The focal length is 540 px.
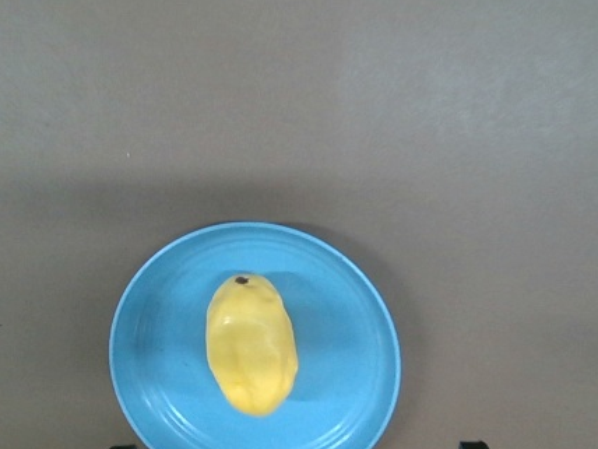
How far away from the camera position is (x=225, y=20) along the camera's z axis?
0.353 meters

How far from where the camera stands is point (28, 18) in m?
0.368

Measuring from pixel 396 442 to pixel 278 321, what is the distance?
0.141 meters

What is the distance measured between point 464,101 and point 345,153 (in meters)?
0.082

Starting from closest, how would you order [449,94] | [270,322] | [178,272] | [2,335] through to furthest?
[270,322] < [449,94] < [178,272] < [2,335]

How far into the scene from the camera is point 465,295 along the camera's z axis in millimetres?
359

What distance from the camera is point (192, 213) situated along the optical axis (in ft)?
1.228

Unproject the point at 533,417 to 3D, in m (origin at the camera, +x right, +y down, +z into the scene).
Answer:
(0.167, 0.137, 0.365)

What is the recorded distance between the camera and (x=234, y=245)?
1.191ft

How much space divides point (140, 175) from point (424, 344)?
0.741 ft

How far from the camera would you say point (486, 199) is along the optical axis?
0.348 meters

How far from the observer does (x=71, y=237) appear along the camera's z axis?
38.8cm

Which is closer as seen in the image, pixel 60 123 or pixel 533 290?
pixel 533 290

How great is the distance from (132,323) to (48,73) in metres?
0.174

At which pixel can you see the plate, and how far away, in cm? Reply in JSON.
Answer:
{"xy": [345, 340], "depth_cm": 36.6}

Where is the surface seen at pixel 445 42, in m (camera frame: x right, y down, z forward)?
(0.091, -0.113, 0.338)

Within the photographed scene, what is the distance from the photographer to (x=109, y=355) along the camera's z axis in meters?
0.370

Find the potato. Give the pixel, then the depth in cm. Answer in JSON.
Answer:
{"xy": [252, 346], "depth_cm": 31.7}

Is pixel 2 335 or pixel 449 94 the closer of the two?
pixel 449 94
